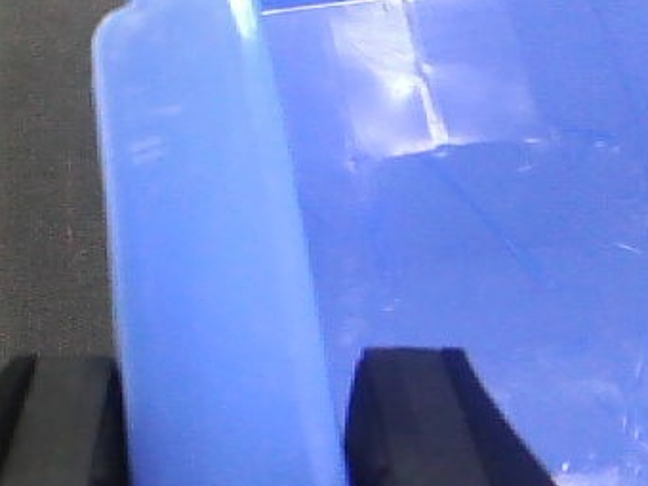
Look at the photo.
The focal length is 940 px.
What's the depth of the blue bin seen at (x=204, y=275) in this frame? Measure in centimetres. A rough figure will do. It's 10 centimetres away.
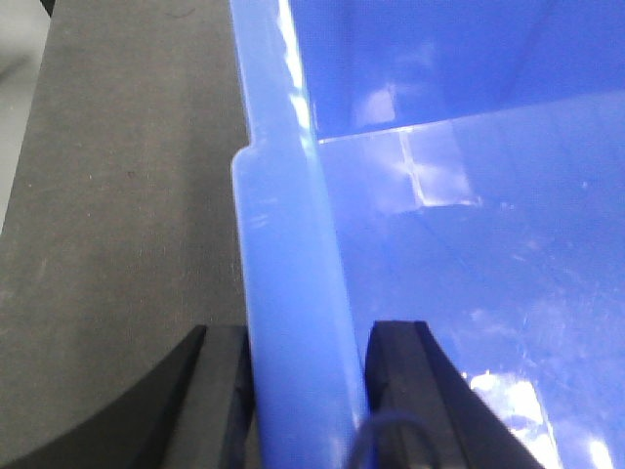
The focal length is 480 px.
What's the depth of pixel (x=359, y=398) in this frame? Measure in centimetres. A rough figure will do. It's 9 centimetres away.
